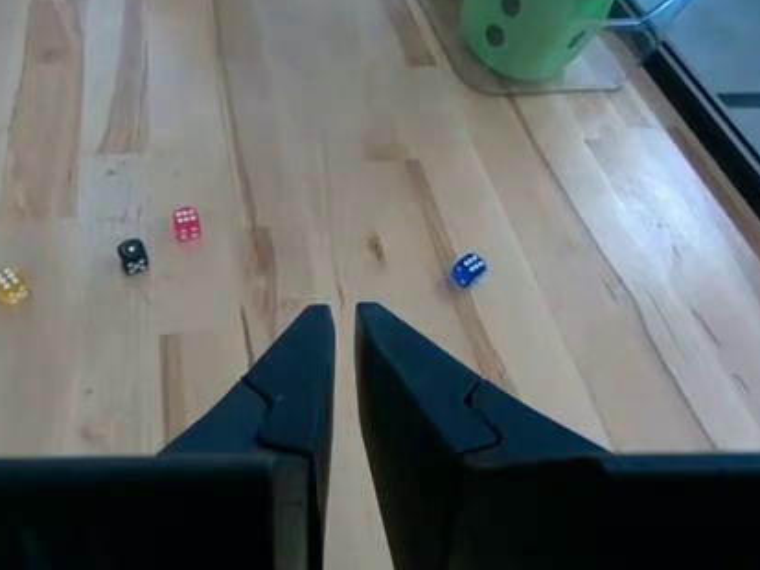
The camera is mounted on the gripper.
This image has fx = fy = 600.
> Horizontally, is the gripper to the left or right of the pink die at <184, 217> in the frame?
right
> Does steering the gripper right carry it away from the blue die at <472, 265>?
no
